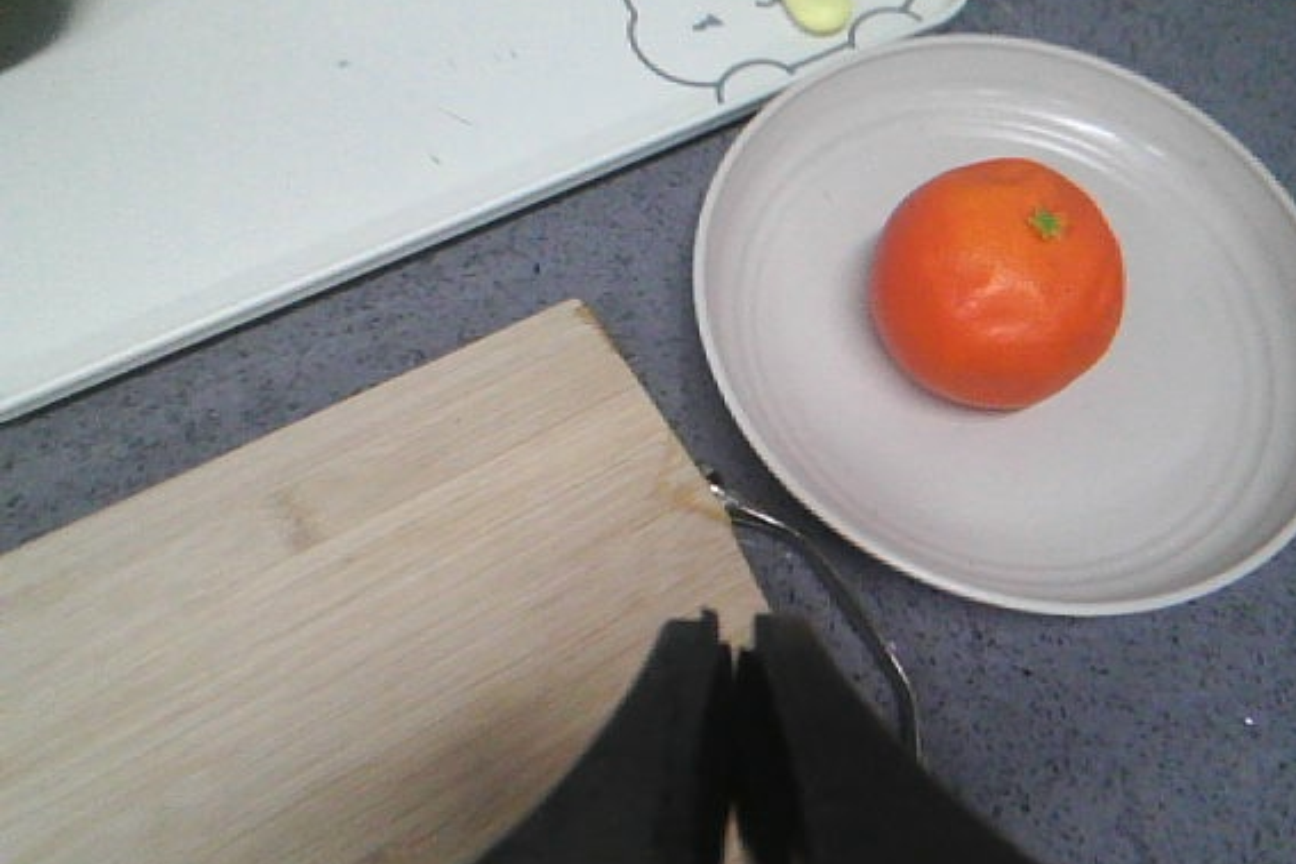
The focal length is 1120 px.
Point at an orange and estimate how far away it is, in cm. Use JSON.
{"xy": [997, 259], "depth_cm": 30.2}
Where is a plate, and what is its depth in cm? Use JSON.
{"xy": [1134, 492], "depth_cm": 33.7}
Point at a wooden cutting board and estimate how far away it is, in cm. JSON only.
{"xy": [302, 670], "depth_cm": 27.1}
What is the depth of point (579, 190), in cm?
36.3
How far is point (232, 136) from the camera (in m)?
0.351
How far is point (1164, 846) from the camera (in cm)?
29.3
